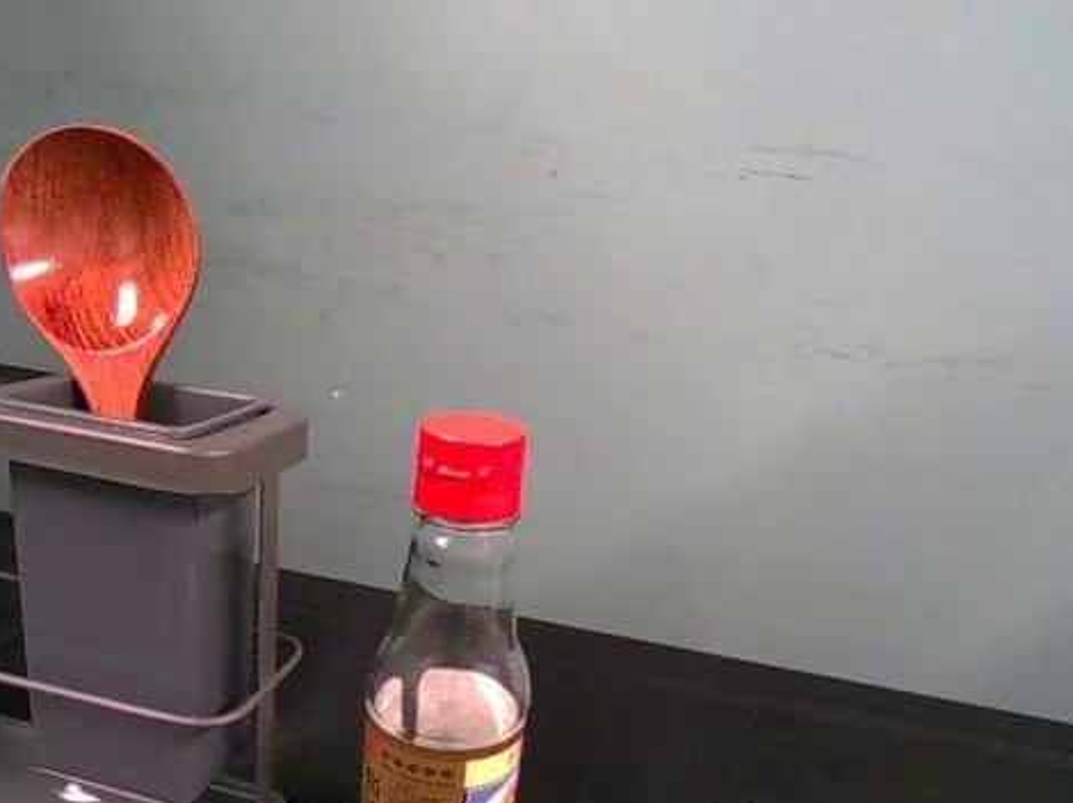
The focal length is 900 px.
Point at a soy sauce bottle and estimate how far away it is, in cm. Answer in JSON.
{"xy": [462, 582], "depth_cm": 24.2}
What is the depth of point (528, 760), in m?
0.401
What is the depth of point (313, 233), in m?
0.806
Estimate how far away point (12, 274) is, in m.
0.273
